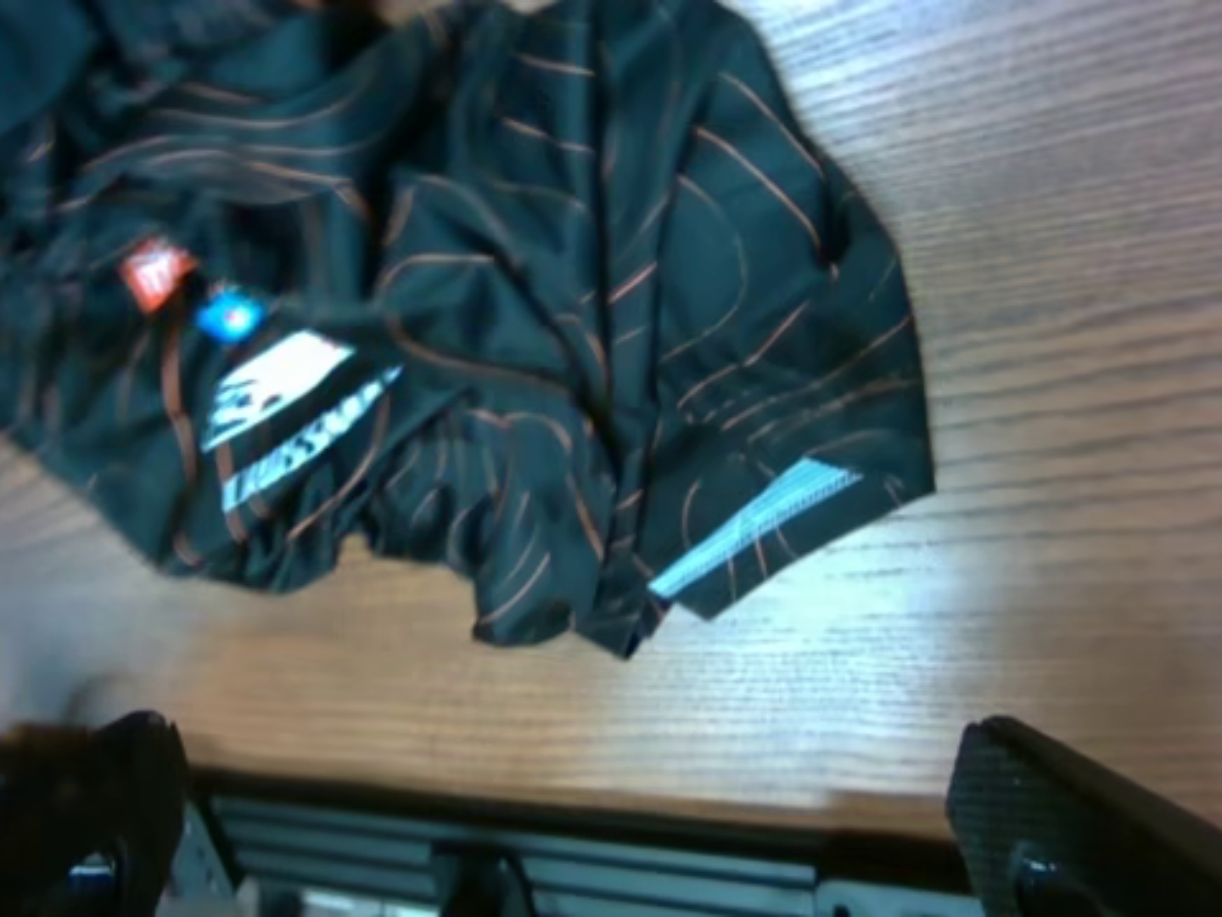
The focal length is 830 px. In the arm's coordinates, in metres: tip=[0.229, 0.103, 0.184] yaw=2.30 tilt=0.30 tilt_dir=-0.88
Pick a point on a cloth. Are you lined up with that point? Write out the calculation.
Cloth: pixel (566, 383)
Where the gripper would land: (740, 348)
Error right in the image ≈ -0.054 m
Error up in the image ≈ -0.016 m
Image right, in the arm's axes = (cos(yaw), sin(yaw)) = (cos(2.30), sin(2.30)) = (-0.666, 0.746)
Image up, in the arm's axes = (-sin(yaw), cos(yaw)) = (-0.746, -0.666)
Move = error right · image right + error up · image up = -0.054 · (-0.666, 0.746) + (-0.016) · (-0.746, -0.666) = (0.048, -0.030) m
New position = tip + move = (0.229, 0.103) + (0.048, -0.030) = (0.277, 0.073) m
Length of the move = √(0.048² + (-0.030)²) = 0.057 m
Lined up (within 0.02 m)? 0.057 ≥ 0.02, so no
